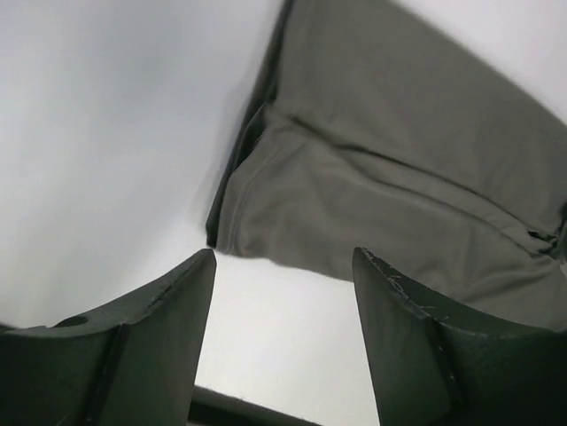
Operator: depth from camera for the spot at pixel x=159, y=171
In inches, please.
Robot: The depth is 9.0 in.
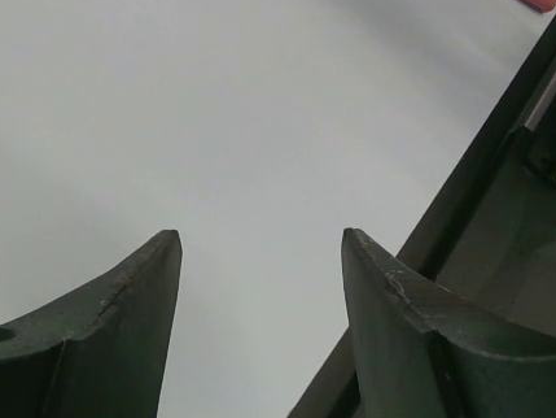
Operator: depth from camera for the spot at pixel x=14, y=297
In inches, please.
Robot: The depth is 12.6 in.
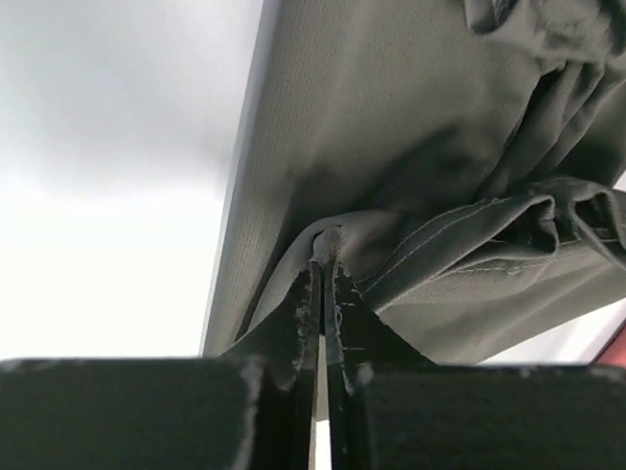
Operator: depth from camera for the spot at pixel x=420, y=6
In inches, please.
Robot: The depth is 5.2 in.
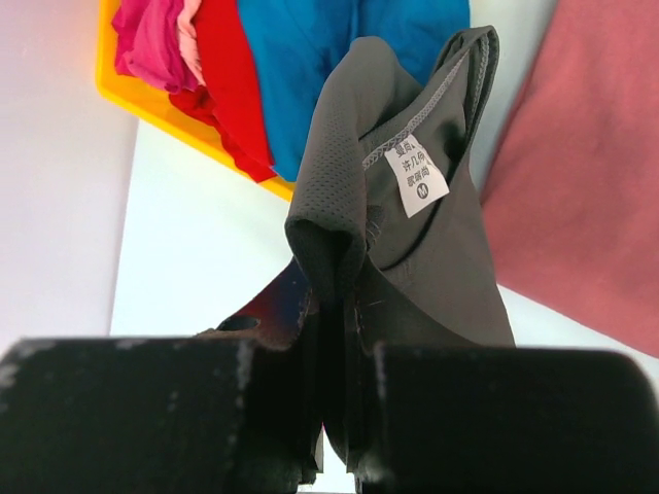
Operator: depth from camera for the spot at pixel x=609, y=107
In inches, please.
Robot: The depth is 9.9 in.
